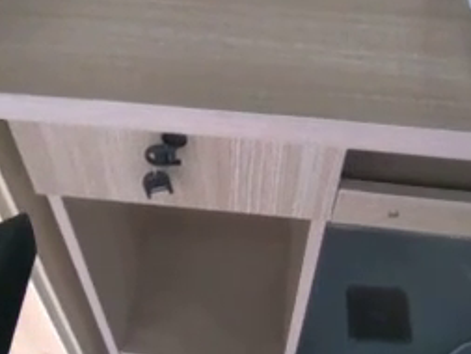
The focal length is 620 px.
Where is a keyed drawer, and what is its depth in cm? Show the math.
Location: (218, 174)
Edges: (24, 156), (335, 184)
Apparent size = sqrt((335 - 24)^2 + (184 - 156)^2) = 312 px
Actual size ≈ 28.2 cm
Distance from the camera = focal length * actual size / apparent size = 620 * 28.2 / 312 = 56.0 cm
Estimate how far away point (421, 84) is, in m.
0.483
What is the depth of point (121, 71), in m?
0.489
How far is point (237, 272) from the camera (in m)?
1.033
